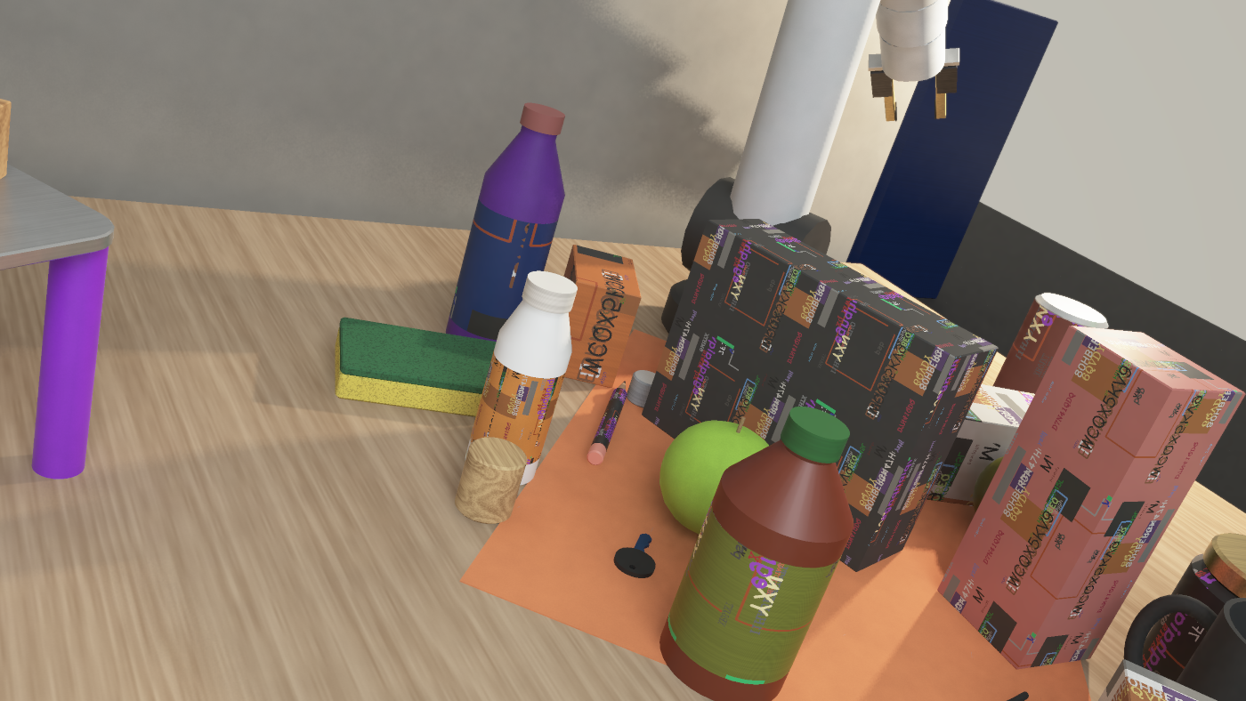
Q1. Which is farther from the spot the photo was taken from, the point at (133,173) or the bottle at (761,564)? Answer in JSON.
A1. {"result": "point at (133,173)"}

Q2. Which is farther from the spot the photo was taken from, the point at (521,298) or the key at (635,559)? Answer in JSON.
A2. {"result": "point at (521,298)"}

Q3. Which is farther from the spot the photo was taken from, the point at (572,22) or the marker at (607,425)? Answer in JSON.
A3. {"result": "point at (572,22)"}

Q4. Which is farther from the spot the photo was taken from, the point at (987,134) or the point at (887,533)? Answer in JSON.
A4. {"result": "point at (987,134)"}

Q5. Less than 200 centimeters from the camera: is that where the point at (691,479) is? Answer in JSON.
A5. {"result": true}

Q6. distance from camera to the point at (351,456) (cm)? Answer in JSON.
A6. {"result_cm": 64.5}

